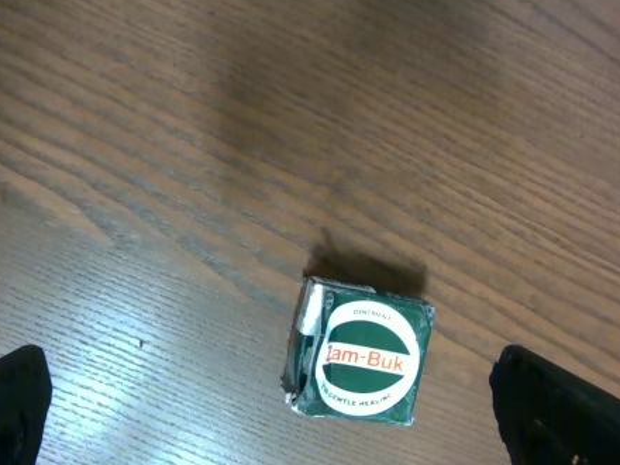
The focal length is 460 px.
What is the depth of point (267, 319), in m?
0.241
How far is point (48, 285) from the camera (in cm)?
23.1
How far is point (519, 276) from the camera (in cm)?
25.1
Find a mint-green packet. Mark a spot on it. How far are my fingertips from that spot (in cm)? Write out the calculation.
Where the fingertips would meet: pixel (262, 373), depth ≈ 9.5 cm
Mint-green packet: pixel (362, 329), depth ≈ 21.7 cm
Forward = object depth − fingertip depth = 21.7 − 9.5 = 12.2 cm
Right of the fingertips ≈ 4.6 cm
Down from the fingertips ≈ 2.2 cm
Total distance = √(forward² + right² + down²) = √(12.2² + 4.6² + 2.2²) = 13.2 cm
